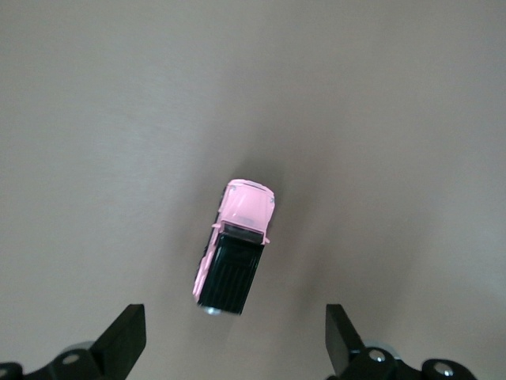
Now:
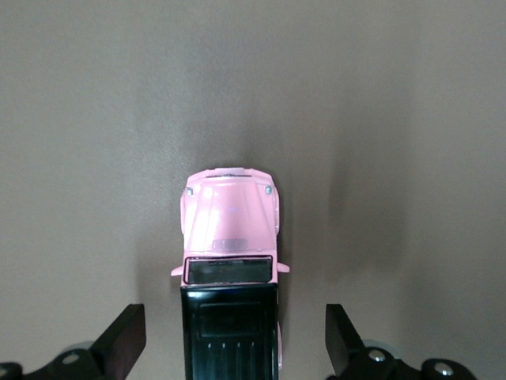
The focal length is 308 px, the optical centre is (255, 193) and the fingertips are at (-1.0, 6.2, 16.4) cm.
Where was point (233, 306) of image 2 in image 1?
[241, 249]
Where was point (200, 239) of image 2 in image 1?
[231, 213]
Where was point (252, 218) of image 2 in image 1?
[259, 211]
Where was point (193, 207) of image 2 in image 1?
[232, 196]
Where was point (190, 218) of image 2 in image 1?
[229, 201]
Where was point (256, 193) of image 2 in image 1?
[265, 200]
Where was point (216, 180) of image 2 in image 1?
[246, 186]
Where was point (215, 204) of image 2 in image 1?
[243, 198]
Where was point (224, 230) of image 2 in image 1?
[244, 213]
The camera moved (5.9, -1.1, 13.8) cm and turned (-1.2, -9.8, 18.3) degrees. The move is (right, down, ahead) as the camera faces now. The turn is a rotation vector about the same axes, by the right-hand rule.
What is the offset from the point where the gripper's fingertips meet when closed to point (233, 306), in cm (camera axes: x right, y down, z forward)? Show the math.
Match in image 1: (241, 249)
Lens distortion: small
Corrected for the turn = (241, 249) rotated by (1.2, 9.8, -18.3) degrees = (310, 236)
Shift in x = 310 - 233 = 77 px
Pixels from centre = 310 - 255 = 55 px
Depth = (focal length × move right - pixels from centre × move ahead) / shift = (308 × 5.9 - 55 × 13.8) / 77 = (1817.2 - 759) / 77 = 1058.2 / 77 = 13.7 cm
Right of the camera = (x - centre x) × depth / focal length = (233 - 255) × 13.7 / 308 = -1.0 cm
Down from the camera = (y - centre y) × depth / focal length = (306 - 193) × 13.7 / 308 = 5.0 cm
From the fingertips = (right, down, depth) - fingertips = (-1.0, 5.0, 13.7) - (-1.0, 6.2, 16.4) = (0.0, -1.2, -2.7) cm
Would the fingertips close on that exact spot? maybe
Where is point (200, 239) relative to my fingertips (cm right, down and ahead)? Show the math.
Match in image 1: (231, 213)
Lens distortion: small
Corrected for the turn = (231, 213) rotated by (1.2, 9.8, -18.3) degrees = (289, 205)
Shift in x = 289 - 200 = 89 px
Pixels from centre = 289 - 255 = 34 px
Depth = (focal length × move right - pixels from centre × move ahead) / shift = (308 × 5.9 - 34 × 13.8) / 89 = (1817.2 - 469.2) / 89 = 1348 / 89 = 15.1 cm
Right of the camera = (x - centre x) × depth / focal length = (200 - 255) × 15.1 / 308 = -2.7 cm
Down from the camera = (y - centre y) × depth / focal length = (239 - 193) × 15.1 / 308 = 2.3 cm
From the fingertips = (right, down, depth) - fingertips = (-2.7, 2.3, 15.1) - (-1.0, 6.2, 16.4) = (-1.7, -3.9, -1.3) cm
Would the fingertips close on that exact spot? no
